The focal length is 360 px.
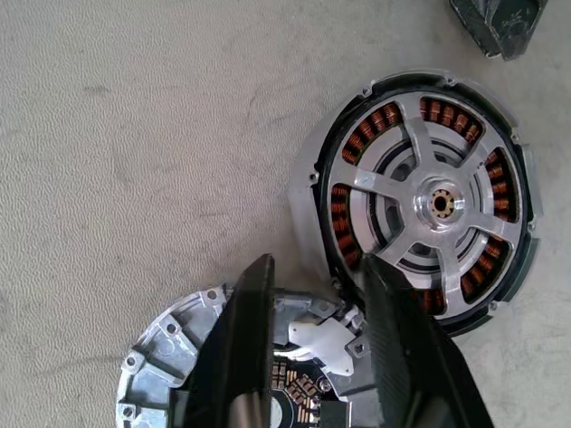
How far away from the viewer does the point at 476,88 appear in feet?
0.440

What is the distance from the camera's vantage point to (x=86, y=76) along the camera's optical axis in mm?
121

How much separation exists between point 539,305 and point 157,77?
194 millimetres

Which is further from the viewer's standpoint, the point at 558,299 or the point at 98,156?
the point at 558,299

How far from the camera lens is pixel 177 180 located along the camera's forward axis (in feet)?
0.420

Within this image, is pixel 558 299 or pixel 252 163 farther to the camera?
pixel 558 299

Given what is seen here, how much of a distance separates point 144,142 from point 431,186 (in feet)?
0.326

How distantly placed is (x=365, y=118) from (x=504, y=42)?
0.291 ft

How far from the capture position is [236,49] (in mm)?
139

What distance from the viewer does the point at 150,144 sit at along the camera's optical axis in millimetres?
126

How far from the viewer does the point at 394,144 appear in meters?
0.123

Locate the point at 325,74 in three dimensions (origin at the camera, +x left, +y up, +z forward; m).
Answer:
(-0.017, 0.059, 0.150)

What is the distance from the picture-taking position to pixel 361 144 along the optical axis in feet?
0.399

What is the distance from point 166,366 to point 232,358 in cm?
5.4

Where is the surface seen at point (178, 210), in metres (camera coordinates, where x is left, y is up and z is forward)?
(0.038, 0.001, 0.127)

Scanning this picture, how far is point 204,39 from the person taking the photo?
13.5 cm

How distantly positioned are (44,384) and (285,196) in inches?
4.03

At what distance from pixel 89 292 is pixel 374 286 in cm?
9.2

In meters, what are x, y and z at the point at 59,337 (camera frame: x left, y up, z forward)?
(0.074, -0.040, 0.114)

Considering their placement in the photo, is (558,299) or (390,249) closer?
(390,249)

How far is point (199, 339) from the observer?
0.109 metres
